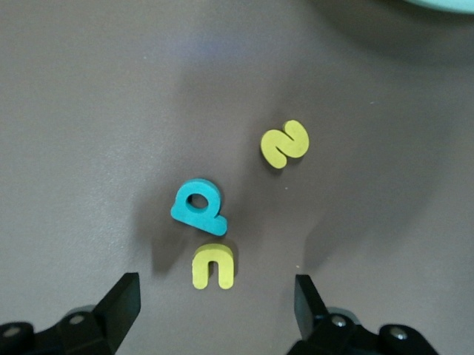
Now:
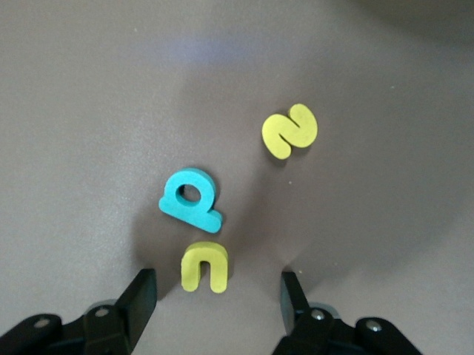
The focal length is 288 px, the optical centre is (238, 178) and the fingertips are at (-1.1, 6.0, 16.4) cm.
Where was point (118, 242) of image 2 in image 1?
[128, 245]
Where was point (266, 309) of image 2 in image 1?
[270, 301]
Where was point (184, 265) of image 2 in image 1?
[194, 265]
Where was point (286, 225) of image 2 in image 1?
[284, 226]
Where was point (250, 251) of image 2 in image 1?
[253, 250]
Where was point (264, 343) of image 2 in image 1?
[268, 332]
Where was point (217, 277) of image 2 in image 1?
[224, 274]
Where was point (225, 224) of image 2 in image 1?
[230, 227]
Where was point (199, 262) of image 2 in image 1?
[208, 263]
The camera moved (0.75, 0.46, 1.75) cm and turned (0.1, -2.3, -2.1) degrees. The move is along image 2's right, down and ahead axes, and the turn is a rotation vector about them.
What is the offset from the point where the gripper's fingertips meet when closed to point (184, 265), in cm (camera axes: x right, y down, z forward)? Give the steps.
Same point in image 1: (194, 265)
Lens distortion: small
With the camera's turn undone = (194, 265) rotated by (-0.1, 2.3, 2.1) degrees = (203, 264)
Parallax in x = 203 - 184 = 19 px
Pixels from centre = 203 - 238 = -35 px
Depth = (focal length * move right - pixels from centre * move ahead) / parallax = (288 * 0.75 - (-35) * 1.75) / 19 = (216 - (-61.25)) / 19 = 277.25 / 19 = 14.6 cm
Right of the camera = (x - centre x) * depth / focal length = (184 - 238) * 14.6 / 288 = -2.7 cm
Down from the camera = (y - centre y) * depth / focal length = (265 - 178) * 14.6 / 288 = 4.4 cm
From the fingertips = (right, down, depth) - fingertips = (-2.7, 4.4, 14.6) - (-1.1, 6.0, 16.4) = (-1.6, -1.6, -1.8) cm
Between the fingers? maybe
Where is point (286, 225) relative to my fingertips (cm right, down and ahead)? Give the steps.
Same point in image 1: (284, 226)
Lens distortion: small
With the camera's turn undone = (284, 226) rotated by (-0.1, 2.3, 2.1) degrees = (294, 229)
Parallax in x = 294 - 286 = 8 px, too small to triangulate
Depth by eye ~ 14.5 cm
Right of the camera = (x - centre x) * depth / focal length = (286 - 238) * 14.5 / 288 = 2.4 cm
Down from the camera = (y - centre y) * depth / focal length = (225 - 178) * 14.5 / 288 = 2.4 cm
From the fingertips = (right, down, depth) - fingertips = (2.4, 2.4, 14.5) - (-1.1, 6.0, 16.4) = (3.5, -3.6, -1.9) cm
Between the fingers? no
